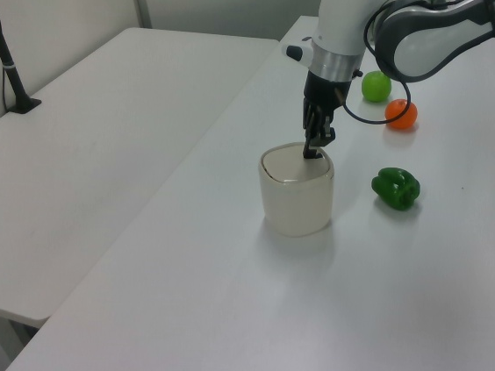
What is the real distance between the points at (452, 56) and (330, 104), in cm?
21.5
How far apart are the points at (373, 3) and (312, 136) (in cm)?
25.9
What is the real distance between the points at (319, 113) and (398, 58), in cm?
21.0
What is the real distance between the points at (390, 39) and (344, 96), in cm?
17.1
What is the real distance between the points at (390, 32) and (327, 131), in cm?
22.0
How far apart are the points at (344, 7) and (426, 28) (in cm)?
12.8
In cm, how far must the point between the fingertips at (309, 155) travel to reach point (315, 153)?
2.3
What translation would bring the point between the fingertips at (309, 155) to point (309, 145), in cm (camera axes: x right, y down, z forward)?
-0.2, -1.9, -2.5
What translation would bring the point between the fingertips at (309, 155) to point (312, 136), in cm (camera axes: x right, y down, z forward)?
0.1, -3.4, -4.8
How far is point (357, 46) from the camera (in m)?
0.82
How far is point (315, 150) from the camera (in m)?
0.97
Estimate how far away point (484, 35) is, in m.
0.72
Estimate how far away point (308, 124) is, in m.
0.95
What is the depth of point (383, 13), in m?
0.78
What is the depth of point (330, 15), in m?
0.79
